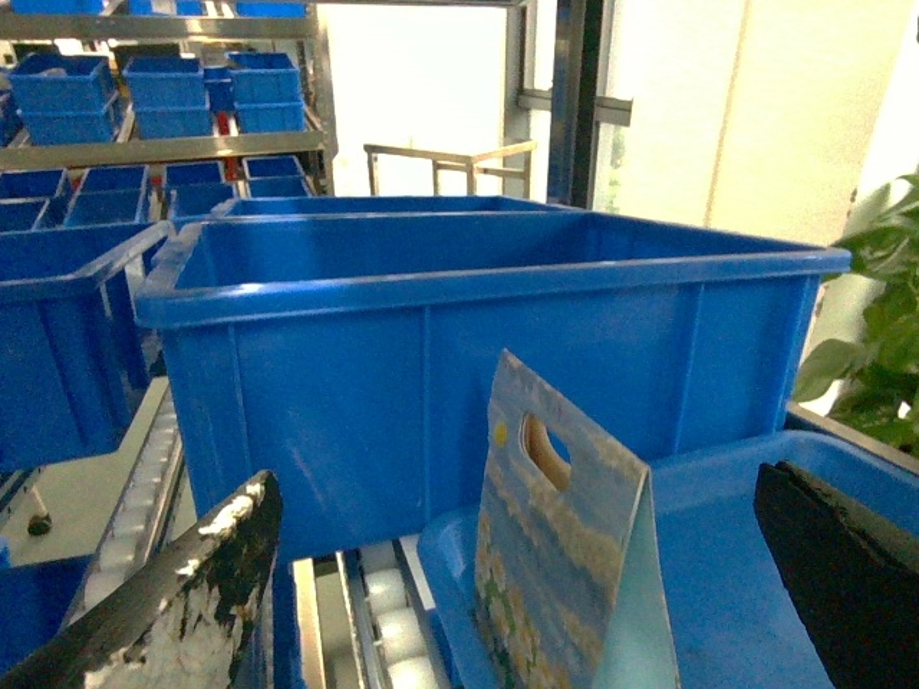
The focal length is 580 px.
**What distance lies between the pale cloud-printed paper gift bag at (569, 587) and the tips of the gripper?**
13.3 centimeters

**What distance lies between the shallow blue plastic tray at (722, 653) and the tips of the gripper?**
26.6 centimeters

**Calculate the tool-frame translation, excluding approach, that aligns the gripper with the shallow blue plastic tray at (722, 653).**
12.2 centimeters right / 21.4 centimeters down

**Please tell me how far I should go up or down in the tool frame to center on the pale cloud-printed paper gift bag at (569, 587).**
11.3 centimeters down

